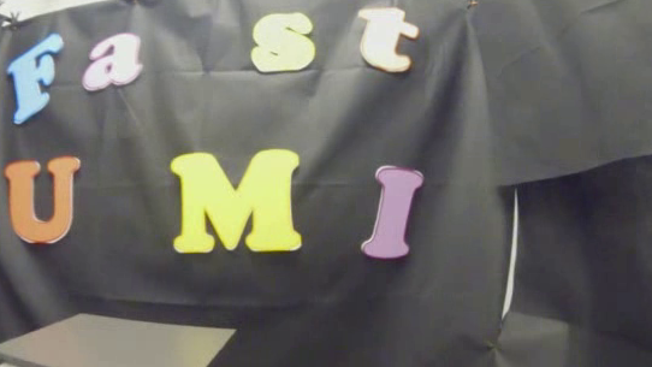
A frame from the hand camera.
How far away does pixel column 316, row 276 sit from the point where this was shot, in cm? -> 103.3 cm
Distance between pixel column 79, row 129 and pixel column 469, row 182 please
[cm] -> 120.0 cm
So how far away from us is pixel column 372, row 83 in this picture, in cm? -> 107.1 cm
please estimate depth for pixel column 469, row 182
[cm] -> 103.4 cm
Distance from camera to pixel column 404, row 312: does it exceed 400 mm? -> yes
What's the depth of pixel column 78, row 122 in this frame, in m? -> 1.054 m
